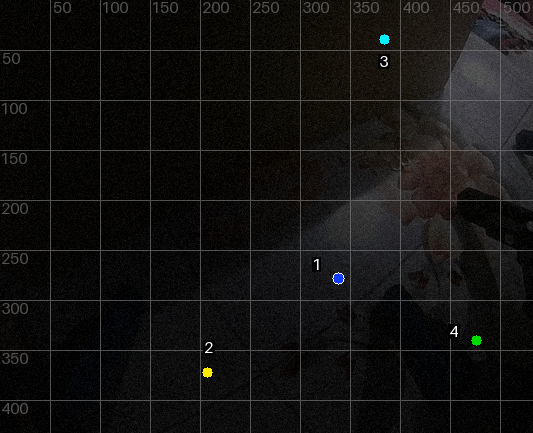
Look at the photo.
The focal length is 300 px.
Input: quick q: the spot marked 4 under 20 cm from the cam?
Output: yes
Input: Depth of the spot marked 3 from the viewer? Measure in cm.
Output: 10.3 cm
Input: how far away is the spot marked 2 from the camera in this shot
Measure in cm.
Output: 9.9 cm
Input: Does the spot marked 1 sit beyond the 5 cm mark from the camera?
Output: yes
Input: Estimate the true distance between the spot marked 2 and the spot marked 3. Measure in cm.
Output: 15.3 cm
